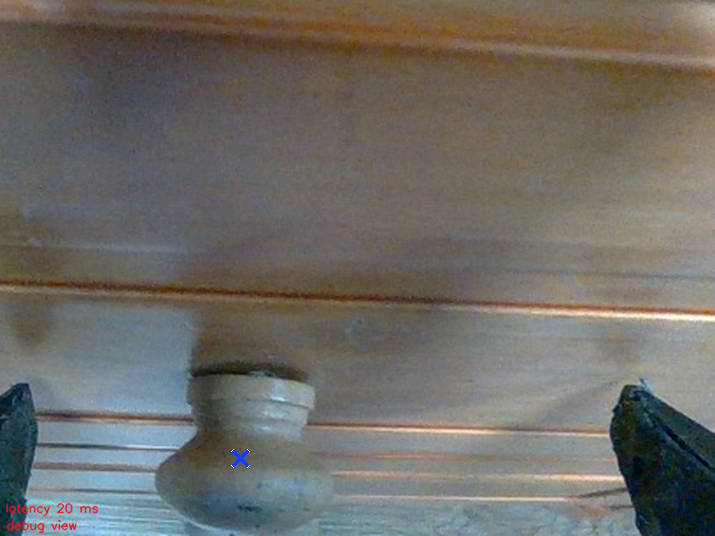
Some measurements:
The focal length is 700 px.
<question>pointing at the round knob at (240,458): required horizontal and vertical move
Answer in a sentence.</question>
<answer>The gripper is lined up with the round knob at (240,458) once it moves 0.4 inches left and 0.0 inches down.</answer>
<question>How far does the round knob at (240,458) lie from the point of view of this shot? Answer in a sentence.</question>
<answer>In camera coordinates, the round knob at (240,458) has a depth of 3.6 inches.</answer>
